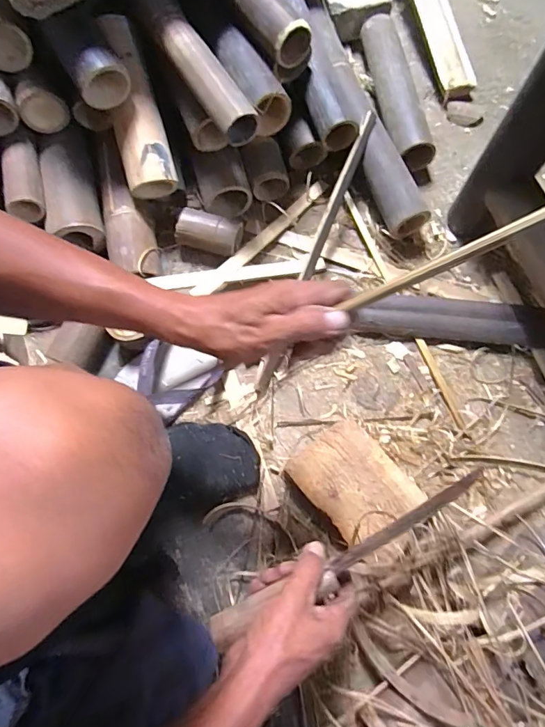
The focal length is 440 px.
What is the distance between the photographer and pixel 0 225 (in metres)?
0.33

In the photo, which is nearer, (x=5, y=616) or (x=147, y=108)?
(x=5, y=616)

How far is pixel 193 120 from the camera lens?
1.925ft

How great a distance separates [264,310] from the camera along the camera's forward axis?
1.067ft

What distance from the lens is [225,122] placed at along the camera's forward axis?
523 millimetres

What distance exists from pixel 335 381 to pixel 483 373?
0.704 ft

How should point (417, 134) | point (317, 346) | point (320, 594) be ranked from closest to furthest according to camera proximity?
point (317, 346) < point (320, 594) < point (417, 134)

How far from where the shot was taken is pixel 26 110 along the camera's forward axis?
1.979ft

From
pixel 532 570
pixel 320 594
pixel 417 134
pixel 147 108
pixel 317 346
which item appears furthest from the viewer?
pixel 417 134

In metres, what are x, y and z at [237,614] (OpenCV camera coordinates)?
(-0.032, 0.226, 0.413)

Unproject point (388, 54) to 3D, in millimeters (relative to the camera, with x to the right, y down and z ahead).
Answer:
(196, -524, 710)

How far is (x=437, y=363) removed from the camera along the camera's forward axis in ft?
2.11

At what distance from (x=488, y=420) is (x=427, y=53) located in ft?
2.26

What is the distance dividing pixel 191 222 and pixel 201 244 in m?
0.04

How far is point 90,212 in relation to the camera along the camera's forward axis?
0.63m

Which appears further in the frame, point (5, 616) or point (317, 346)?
point (317, 346)

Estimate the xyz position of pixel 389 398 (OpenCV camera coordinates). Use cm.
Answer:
(16.7, 4.7, 62.7)

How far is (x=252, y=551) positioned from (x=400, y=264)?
47.2 centimetres

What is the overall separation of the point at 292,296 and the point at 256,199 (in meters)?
0.43

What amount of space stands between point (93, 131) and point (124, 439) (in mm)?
650

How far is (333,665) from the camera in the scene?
1.809ft

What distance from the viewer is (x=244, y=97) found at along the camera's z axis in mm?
525
